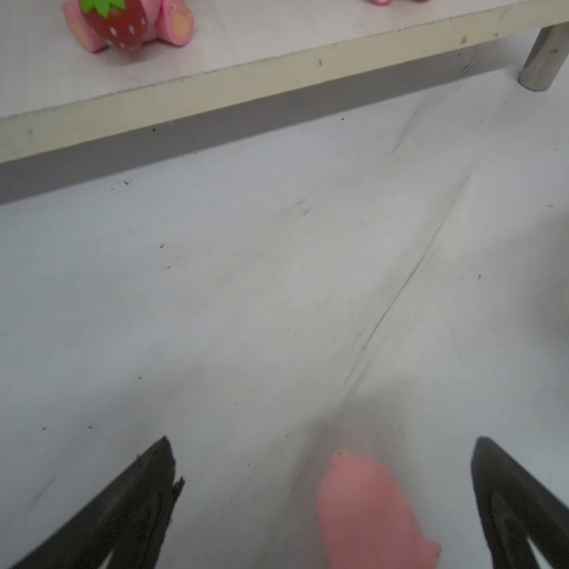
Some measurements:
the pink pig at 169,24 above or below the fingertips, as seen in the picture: Above
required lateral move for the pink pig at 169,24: Left
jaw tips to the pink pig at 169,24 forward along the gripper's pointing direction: 3.9 in
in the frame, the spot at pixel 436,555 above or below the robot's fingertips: Below
